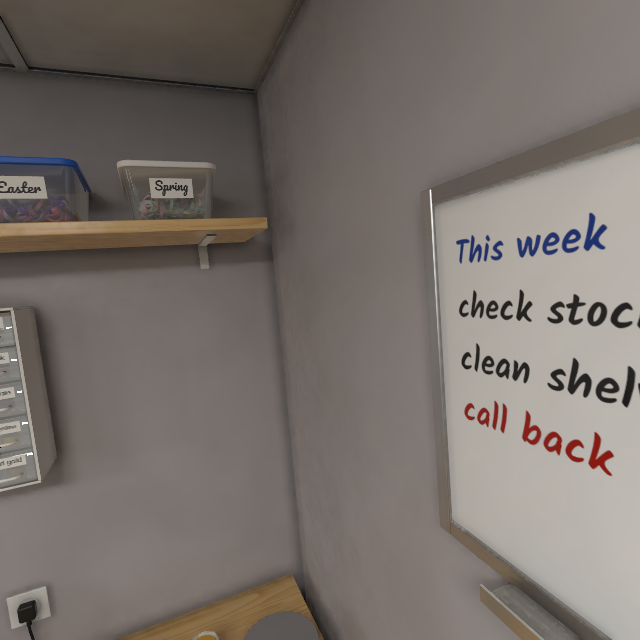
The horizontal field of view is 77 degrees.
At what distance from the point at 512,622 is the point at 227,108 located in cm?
123.4

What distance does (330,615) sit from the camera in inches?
42.78

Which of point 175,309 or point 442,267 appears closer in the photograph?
point 442,267

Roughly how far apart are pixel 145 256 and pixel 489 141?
35.87 inches

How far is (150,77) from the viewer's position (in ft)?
3.36

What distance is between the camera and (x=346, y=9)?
0.64m

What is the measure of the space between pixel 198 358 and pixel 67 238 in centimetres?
45.1

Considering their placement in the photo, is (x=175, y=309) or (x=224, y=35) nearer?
(x=224, y=35)

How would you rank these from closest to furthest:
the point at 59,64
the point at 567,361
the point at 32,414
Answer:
1. the point at 567,361
2. the point at 32,414
3. the point at 59,64

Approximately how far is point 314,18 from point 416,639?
3.690 feet

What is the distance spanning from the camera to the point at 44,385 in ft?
3.21

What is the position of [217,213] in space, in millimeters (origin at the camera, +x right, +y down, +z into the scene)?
(-290, -301, 1125)

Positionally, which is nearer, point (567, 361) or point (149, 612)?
point (567, 361)

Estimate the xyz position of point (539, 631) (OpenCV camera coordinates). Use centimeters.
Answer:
(20.7, 29.3, 37.5)

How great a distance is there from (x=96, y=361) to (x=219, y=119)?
0.73m

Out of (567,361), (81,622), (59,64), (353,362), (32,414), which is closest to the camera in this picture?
(567,361)

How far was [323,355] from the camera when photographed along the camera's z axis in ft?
2.99

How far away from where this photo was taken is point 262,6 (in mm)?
800

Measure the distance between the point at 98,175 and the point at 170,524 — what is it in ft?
3.15

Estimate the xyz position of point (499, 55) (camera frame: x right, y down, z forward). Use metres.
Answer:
(0.176, -0.259, 0.390)

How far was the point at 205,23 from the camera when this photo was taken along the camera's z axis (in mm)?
836

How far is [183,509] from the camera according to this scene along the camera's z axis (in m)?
1.14

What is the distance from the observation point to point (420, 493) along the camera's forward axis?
0.61 m
